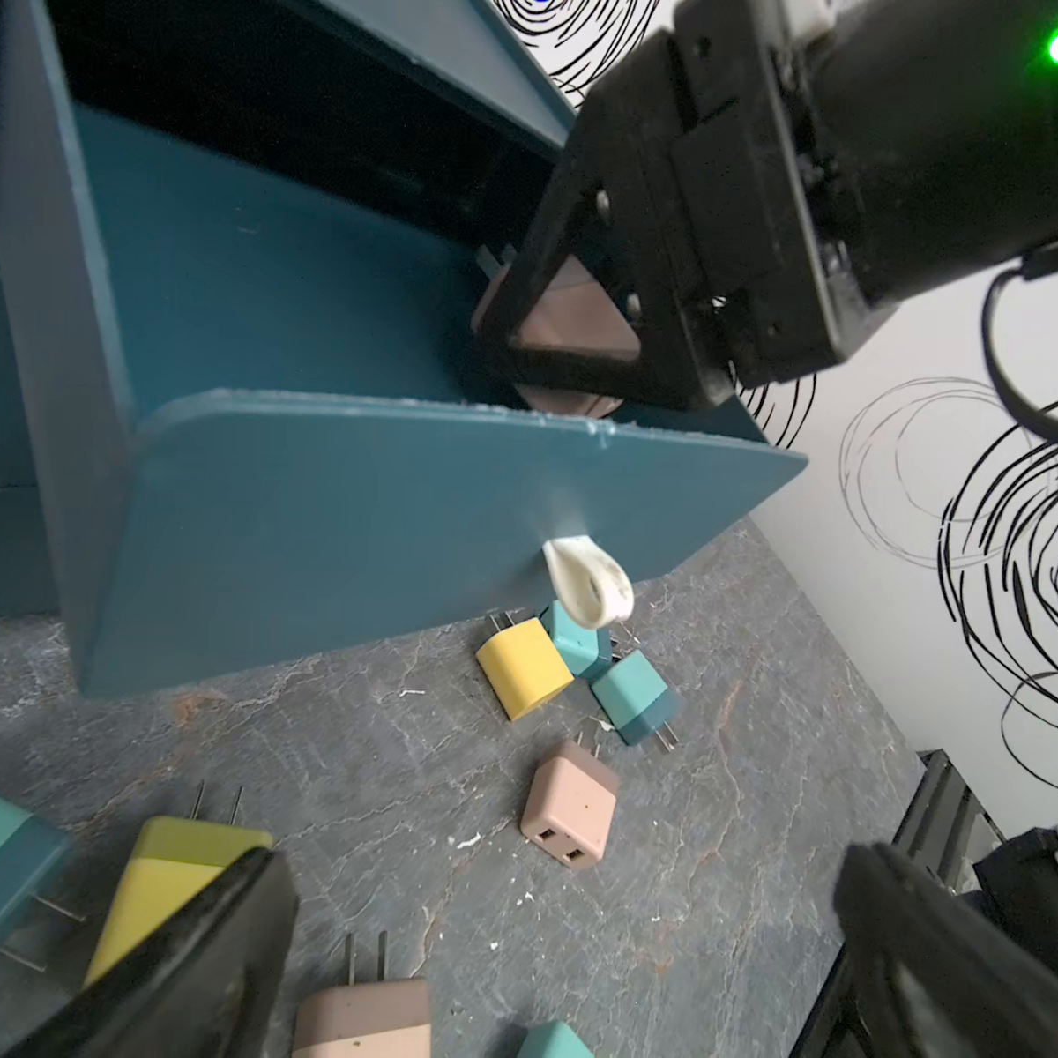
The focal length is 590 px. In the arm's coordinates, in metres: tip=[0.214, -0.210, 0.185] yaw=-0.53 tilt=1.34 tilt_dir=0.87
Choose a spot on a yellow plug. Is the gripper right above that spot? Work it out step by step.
Yellow plug: pixel (520, 659)
Spot straight below the gripper: (238, 1046)
Error right in the picture: about 0.083 m
Error up in the picture: about 0.163 m
Picture right, in the arm's axes = (cos(yaw), sin(yaw)) = (cos(-0.53), sin(-0.53)) = (0.863, -0.506)
Picture up, in the arm's axes = (-sin(yaw), cos(yaw)) = (0.506, 0.863)
Move = error right * picture right + error up * picture up = 0.083 * (0.863, -0.506) + 0.163 * (0.506, 0.863) = (0.154, 0.099) m
Goal = tip + move = (0.214, -0.210) + (0.154, 0.099) = (0.368, -0.111) m
Distance to move = sqrt(0.154^2 + 0.099^2) = 0.183 m
Lined up (within 0.02 m)? 0.183 >= 0.02, so no
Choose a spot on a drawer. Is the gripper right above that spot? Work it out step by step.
Drawer: pixel (302, 490)
Spot straight below the gripper: (238, 1046)
Error right in the picture: about -0.059 m (measured parallel to the ground, though from here the point appears right of the landing spot)
Error up in the picture: about 0.024 m
Picture right, in the arm's axes = (cos(yaw), sin(yaw)) = (cos(-0.53), sin(-0.53)) = (0.863, -0.506)
Picture up, in the arm's axes = (-sin(yaw), cos(yaw)) = (0.506, 0.863)
Move = error right * picture right + error up * picture up = -0.059 * (0.863, -0.506) + 0.024 * (0.506, 0.863) = (-0.039, 0.051) m
Goal = tip + move = (0.214, -0.210) + (-0.039, 0.051) = (0.175, -0.159) m
Distance to move = sqrt((-0.039)^2 + 0.051^2) = 0.064 m
Lined up (within 0.02 m)? 0.064 >= 0.02, so no
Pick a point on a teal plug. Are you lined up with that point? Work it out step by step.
Teal plug: pixel (632, 692)
Spot straight below the gripper: (238, 1046)
Error right in the picture: about 0.167 m
Error up in the picture: about 0.176 m
Picture right, in the arm's axes = (cos(yaw), sin(yaw)) = (cos(-0.53), sin(-0.53)) = (0.863, -0.506)
Picture up, in the arm's axes = (-sin(yaw), cos(yaw)) = (0.506, 0.863)
Move = error right * picture right + error up * picture up = 0.167 * (0.863, -0.506) + 0.176 * (0.506, 0.863) = (0.233, 0.067) m
Goal = tip + move = (0.214, -0.210) + (0.233, 0.067) = (0.447, -0.143) m
Distance to move = sqrt(0.233^2 + 0.067^2) = 0.242 m
Lined up (within 0.02 m)? 0.242 >= 0.02, so no
